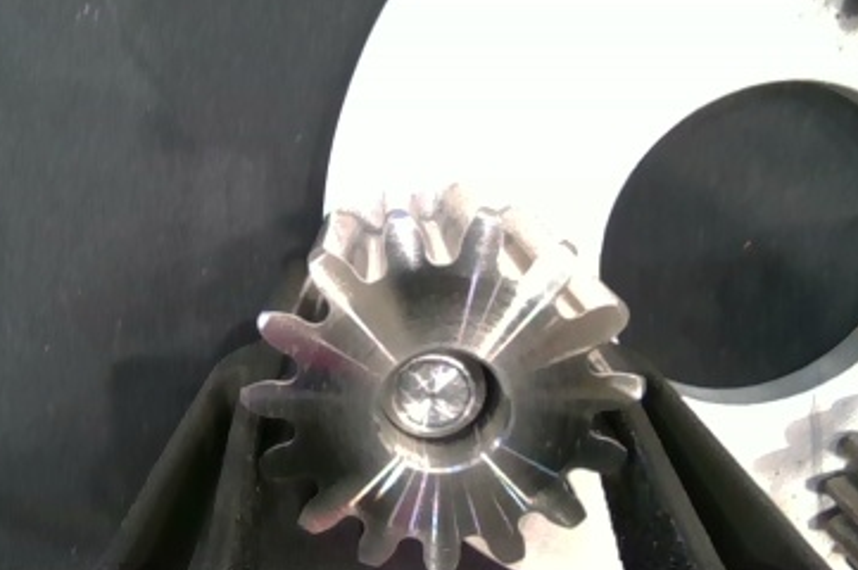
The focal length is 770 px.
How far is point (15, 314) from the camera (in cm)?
13.5
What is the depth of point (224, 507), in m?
0.087
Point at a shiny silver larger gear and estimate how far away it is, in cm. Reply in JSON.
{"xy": [448, 395], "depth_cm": 10.1}
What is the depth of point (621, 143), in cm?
11.6
